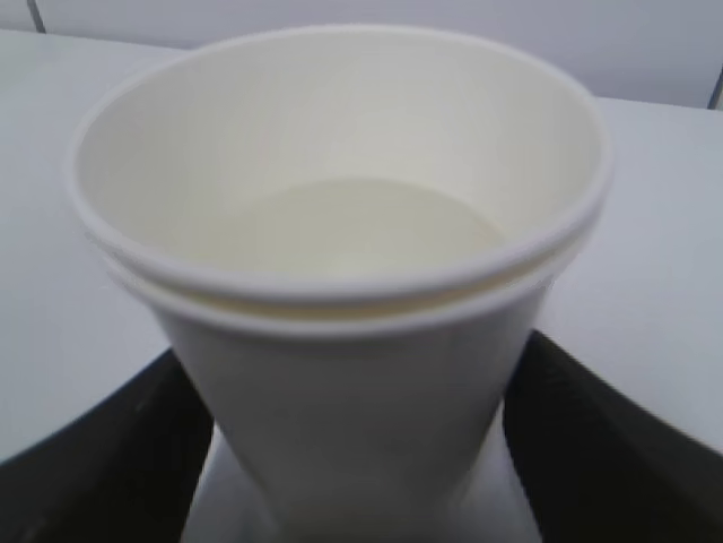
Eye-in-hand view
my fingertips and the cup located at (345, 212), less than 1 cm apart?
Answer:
Nope
